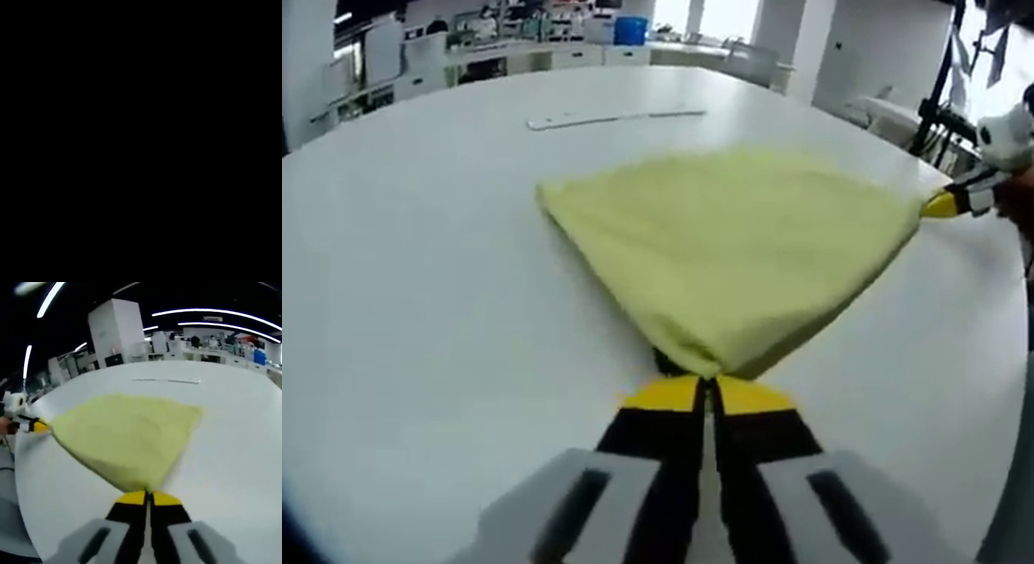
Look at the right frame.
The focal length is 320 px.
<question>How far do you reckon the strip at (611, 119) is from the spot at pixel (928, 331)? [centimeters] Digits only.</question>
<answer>46.1</answer>
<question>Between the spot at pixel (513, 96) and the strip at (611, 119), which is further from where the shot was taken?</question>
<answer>spot at pixel (513, 96)</answer>
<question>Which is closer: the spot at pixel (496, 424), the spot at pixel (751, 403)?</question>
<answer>spot at pixel (751, 403)</answer>
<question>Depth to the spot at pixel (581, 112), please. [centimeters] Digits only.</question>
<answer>43.7</answer>
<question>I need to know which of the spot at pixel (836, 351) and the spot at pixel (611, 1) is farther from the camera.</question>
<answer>spot at pixel (611, 1)</answer>
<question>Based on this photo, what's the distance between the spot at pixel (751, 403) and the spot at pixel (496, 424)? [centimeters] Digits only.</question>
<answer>10.9</answer>
